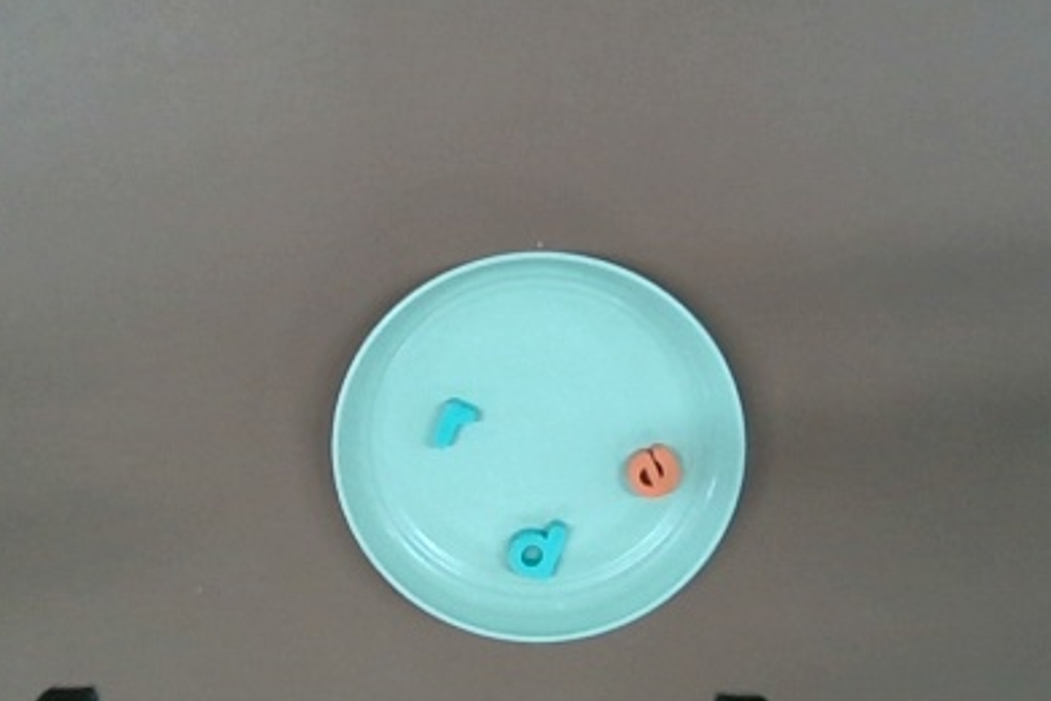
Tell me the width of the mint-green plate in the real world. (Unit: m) 0.198
